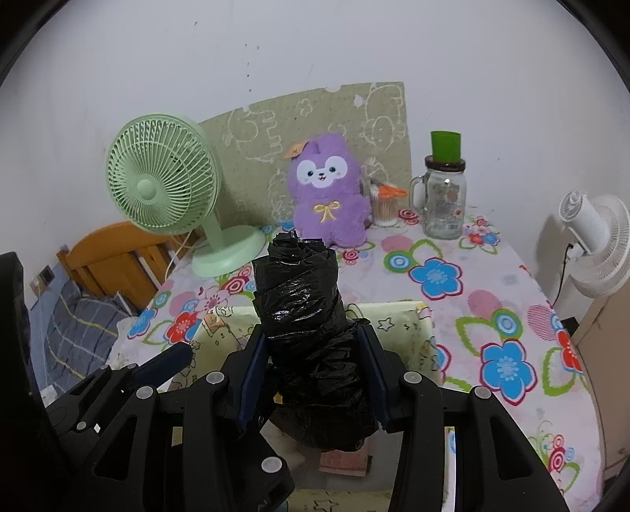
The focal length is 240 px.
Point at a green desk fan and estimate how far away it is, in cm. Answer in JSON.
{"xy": [162, 167], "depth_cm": 27.2}
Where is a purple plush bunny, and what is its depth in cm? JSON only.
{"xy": [331, 212], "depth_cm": 39.5}
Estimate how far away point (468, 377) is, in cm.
19.7
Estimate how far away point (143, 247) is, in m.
0.62
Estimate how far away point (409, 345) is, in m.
0.19
